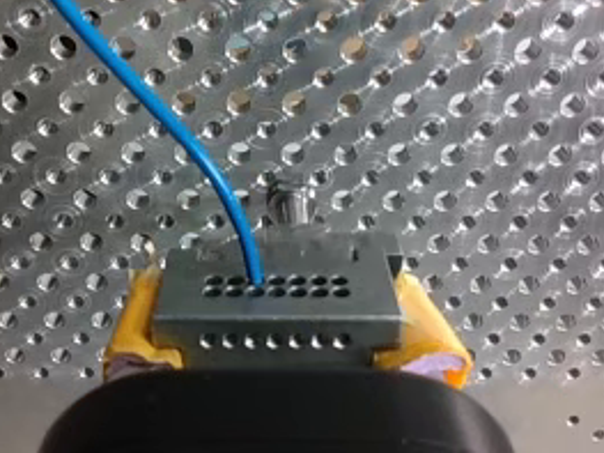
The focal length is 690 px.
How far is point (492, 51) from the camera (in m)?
0.242
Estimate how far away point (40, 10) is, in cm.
23.3
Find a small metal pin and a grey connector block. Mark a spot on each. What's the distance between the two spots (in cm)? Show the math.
Small metal pin: at (290, 205), depth ≈ 26.5 cm
Grey connector block: at (279, 297), depth ≈ 11.6 cm
Difference across the image ≈ 1.5 cm
Depth difference = 26.5 − 11.6 = 14.9 cm
Distance = √(difference across the image² + depth difference²) = √(1.5² + 14.9²) = 15.0 cm
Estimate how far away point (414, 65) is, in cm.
24.3
